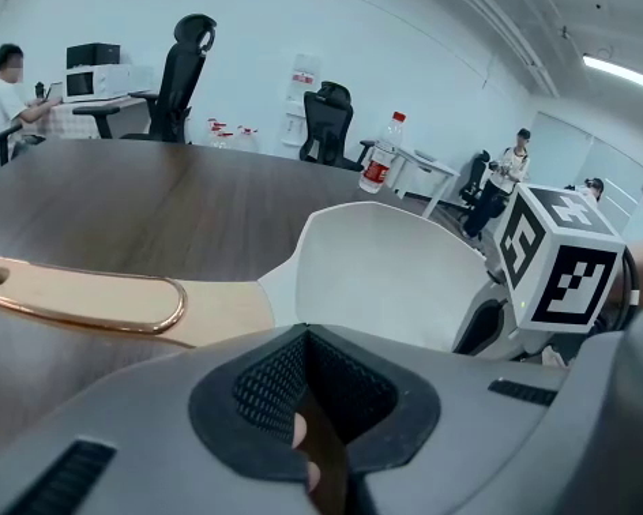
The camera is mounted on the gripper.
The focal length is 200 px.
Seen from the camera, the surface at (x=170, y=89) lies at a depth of 0.58 m.
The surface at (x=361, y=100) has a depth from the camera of 1.94 m.
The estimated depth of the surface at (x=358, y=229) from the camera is 0.28 m.
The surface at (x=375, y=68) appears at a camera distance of 1.74 m.
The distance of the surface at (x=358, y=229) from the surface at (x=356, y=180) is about 0.39 m.
